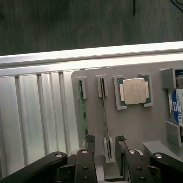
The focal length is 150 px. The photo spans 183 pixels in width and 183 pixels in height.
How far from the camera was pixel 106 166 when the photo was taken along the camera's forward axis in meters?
0.27

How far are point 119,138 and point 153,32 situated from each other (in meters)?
1.18

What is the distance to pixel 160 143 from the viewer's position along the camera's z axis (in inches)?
10.21

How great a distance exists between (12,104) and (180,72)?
11.41 inches

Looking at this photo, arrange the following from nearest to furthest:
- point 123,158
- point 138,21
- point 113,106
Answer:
point 123,158 < point 113,106 < point 138,21

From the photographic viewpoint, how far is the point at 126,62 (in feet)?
0.90

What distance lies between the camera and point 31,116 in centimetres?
27.6

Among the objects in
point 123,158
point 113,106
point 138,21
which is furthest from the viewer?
point 138,21

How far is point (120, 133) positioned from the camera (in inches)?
10.49

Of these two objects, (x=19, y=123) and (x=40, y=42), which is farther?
(x=40, y=42)

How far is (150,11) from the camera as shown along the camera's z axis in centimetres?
112.1

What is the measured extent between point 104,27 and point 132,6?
273 mm

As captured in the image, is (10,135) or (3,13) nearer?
(10,135)

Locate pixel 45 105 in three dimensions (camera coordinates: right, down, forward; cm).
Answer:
(-8.3, 2.5, 27.6)

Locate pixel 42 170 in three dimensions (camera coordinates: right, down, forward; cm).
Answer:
(-2.7, 4.4, 8.4)

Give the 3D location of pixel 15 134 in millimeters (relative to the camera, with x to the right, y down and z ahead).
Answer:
(-138, 79, 276)

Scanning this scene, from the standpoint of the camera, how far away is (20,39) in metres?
1.13

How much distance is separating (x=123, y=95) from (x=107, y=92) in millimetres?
27

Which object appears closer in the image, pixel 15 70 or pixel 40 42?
pixel 15 70

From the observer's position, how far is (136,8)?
3.671 feet

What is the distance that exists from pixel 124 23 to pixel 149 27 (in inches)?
7.60

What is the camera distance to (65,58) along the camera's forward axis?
0.900 feet

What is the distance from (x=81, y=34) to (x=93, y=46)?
0.13 metres
